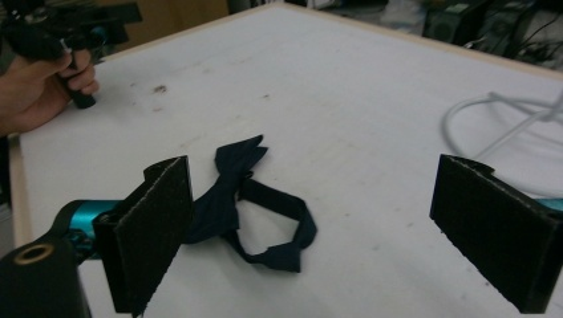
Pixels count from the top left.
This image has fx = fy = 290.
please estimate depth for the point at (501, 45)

Along the camera's viewing axis, the point at (501, 45) is 140.3 centimetres out.

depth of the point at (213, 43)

The distance from the camera to the point at (213, 43) comes out to 51.0 centimetres.

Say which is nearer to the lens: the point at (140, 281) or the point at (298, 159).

The nearer to the camera, of the point at (140, 281) and the point at (298, 159), is the point at (140, 281).

